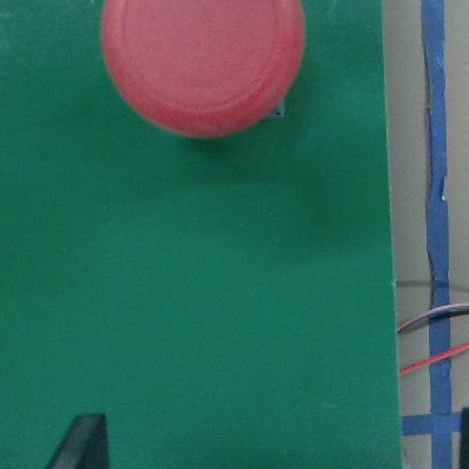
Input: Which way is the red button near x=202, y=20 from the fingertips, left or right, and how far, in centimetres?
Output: Left 2.0 centimetres.
